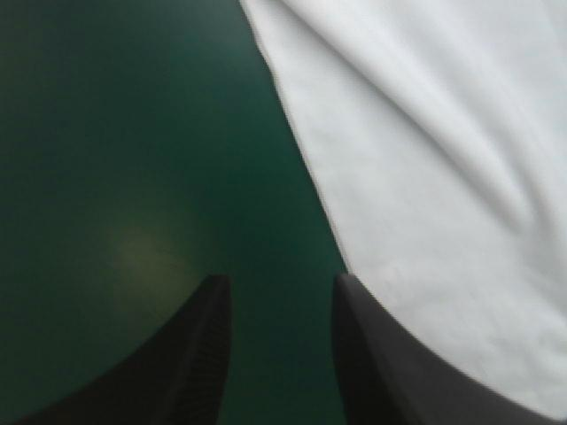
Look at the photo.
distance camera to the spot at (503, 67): 0.175 meters
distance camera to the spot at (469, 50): 0.173 meters
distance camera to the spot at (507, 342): 0.205 meters
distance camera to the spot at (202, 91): 0.177 meters
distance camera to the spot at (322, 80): 0.177 meters
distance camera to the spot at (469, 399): 0.065 meters
